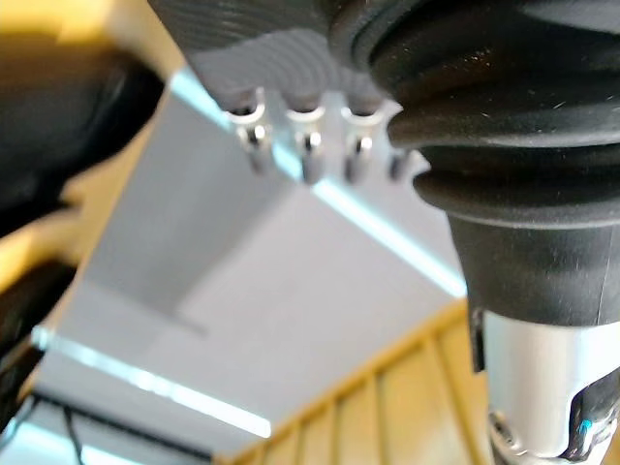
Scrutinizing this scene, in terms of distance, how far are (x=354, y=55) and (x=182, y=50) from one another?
55 millimetres

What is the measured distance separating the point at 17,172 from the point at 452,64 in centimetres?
28.7

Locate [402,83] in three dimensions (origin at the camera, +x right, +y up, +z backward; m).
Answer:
(0.018, 0.033, -0.063)

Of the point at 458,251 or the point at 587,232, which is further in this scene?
the point at 458,251

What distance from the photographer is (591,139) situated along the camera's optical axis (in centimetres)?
4.7

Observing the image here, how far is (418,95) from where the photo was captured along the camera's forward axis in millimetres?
60

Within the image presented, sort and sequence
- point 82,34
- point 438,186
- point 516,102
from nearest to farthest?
1. point 516,102
2. point 438,186
3. point 82,34

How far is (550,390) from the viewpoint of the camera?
7.8 cm

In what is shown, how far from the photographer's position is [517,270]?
7.0 cm

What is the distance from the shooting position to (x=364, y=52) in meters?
0.06

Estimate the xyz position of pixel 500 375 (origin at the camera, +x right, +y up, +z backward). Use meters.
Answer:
(0.052, -0.039, -0.085)

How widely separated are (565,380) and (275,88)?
117 mm

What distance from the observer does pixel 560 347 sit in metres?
0.07

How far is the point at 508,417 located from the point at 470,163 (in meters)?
0.08

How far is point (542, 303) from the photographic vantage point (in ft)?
0.23

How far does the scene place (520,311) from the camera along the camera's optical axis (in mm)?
74

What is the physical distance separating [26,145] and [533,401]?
1.016 feet

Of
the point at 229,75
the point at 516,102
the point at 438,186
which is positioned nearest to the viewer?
the point at 516,102

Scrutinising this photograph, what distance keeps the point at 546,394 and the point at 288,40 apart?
115 mm

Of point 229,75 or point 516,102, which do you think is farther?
point 229,75

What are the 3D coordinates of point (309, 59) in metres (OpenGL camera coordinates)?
(-0.002, 0.050, -0.082)

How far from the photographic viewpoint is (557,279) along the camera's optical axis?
0.217ft

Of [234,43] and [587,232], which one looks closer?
[587,232]
